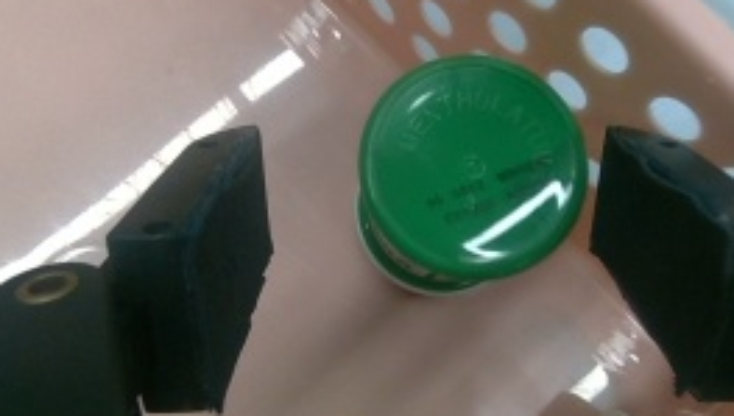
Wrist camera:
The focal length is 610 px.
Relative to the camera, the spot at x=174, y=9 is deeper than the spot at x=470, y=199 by 6.2 centimeters.
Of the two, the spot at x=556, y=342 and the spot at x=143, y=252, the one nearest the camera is the spot at x=143, y=252.
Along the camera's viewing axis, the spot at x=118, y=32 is 16.2 centimeters out.
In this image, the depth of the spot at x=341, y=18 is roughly 16.1 centimeters.
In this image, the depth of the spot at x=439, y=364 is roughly 15.0 centimeters.
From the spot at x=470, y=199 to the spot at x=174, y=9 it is 10.5 centimeters.
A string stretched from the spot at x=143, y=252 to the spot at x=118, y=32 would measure 11.7 centimeters.
